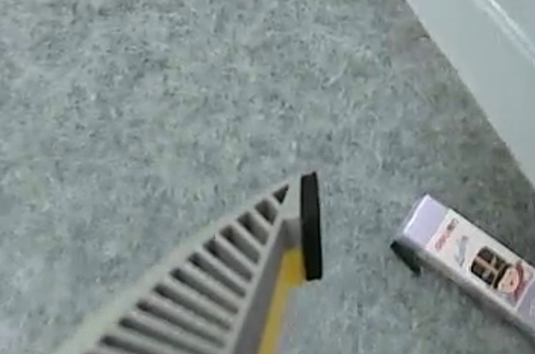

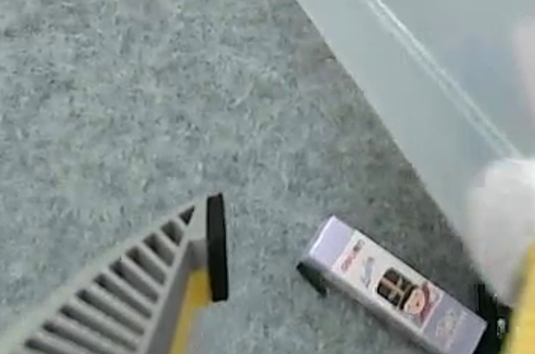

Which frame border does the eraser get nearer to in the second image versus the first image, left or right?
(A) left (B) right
A
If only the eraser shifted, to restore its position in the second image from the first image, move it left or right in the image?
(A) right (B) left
B
